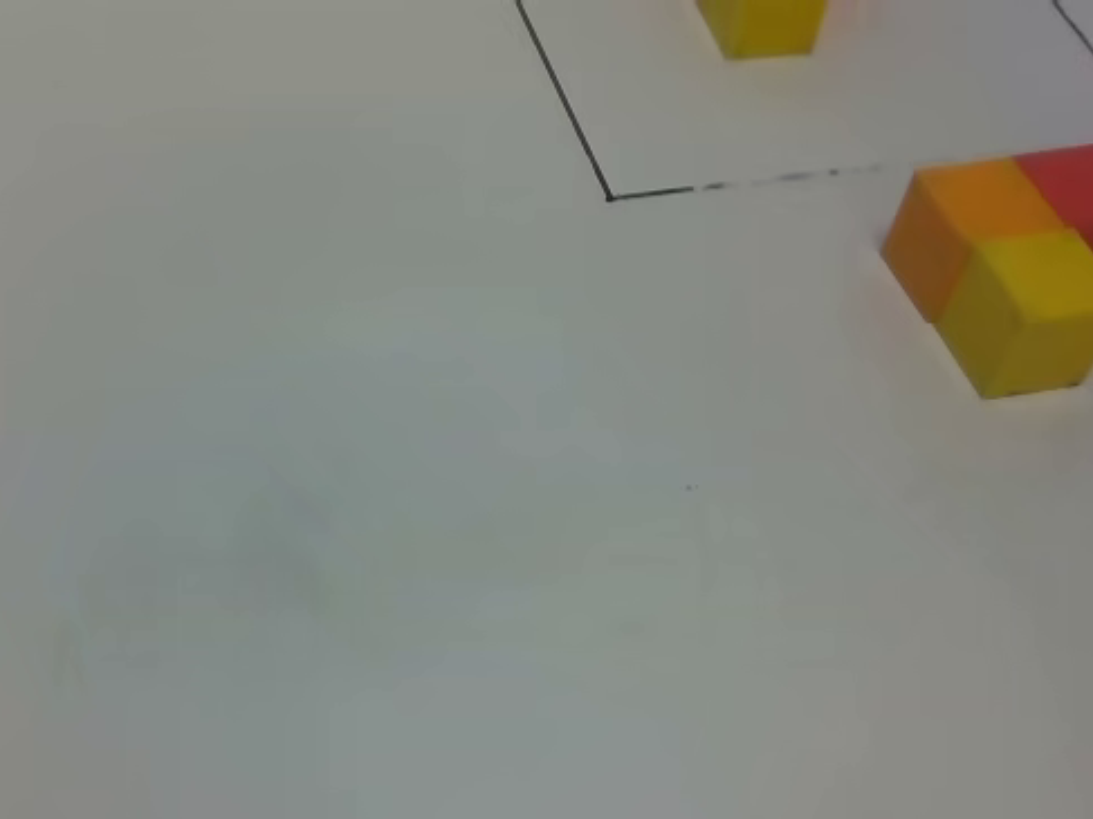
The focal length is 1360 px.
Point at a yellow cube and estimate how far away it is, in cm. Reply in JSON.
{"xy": [1024, 324], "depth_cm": 44.3}
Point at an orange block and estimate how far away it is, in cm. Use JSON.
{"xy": [959, 207], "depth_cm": 47.0}
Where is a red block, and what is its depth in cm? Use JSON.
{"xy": [1073, 178], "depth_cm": 47.7}
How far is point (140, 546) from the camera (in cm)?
43.2
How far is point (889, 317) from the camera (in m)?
0.49
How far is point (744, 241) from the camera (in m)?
0.51
